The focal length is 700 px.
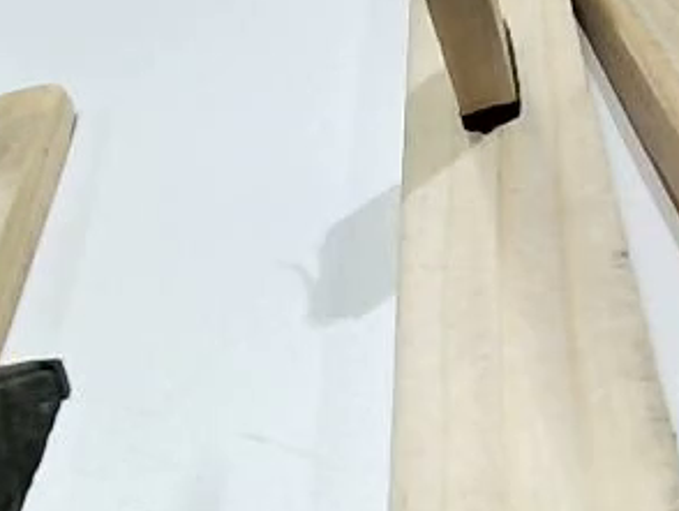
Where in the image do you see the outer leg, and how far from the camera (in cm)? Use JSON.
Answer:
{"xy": [527, 424], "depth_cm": 9.1}

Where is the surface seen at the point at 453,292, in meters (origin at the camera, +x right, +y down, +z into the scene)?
(0.018, 0.006, 0.111)

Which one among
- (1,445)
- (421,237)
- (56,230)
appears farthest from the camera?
(56,230)

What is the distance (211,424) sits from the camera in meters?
0.135

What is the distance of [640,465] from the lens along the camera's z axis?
8.2 cm

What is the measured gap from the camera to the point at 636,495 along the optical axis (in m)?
0.080

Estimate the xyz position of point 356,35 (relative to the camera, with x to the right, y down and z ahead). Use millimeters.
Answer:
(6, -62, 212)

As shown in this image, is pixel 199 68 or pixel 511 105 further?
pixel 199 68

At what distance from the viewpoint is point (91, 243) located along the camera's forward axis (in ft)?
0.598

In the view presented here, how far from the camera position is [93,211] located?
7.53 inches

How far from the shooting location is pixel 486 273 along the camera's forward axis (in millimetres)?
111

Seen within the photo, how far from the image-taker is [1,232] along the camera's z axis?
0.582ft

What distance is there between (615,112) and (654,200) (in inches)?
1.19

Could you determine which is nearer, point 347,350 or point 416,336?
point 416,336

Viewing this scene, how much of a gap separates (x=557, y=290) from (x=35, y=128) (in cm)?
15.7

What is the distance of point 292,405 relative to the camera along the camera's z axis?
0.131 meters

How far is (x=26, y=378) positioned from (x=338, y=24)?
0.154 metres
